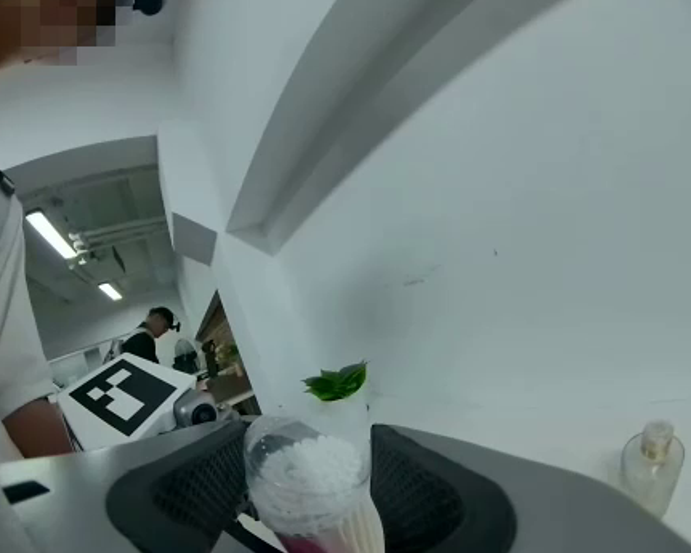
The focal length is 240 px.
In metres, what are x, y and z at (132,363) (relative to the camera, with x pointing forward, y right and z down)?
(0.127, -0.153, 0.059)

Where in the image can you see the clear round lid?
[303,464]

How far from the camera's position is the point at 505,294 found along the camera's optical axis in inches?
14.94

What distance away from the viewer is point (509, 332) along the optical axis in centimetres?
38.1

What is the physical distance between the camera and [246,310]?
888 millimetres

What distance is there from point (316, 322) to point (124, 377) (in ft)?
2.461

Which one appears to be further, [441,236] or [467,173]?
[441,236]

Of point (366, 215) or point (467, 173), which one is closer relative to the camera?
point (467, 173)

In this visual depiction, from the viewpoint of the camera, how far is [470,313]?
432mm

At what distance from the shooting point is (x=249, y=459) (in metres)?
0.076

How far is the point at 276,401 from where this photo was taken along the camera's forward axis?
0.849 metres

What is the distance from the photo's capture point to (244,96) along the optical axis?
1.827 ft

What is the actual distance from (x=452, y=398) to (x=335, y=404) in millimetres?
264

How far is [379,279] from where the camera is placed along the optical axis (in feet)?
1.946

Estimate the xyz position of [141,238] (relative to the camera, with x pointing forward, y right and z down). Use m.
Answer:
(3.037, -3.157, -0.713)

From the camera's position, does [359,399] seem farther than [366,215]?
No

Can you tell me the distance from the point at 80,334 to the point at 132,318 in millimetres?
1340

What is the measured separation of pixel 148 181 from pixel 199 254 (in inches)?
89.02
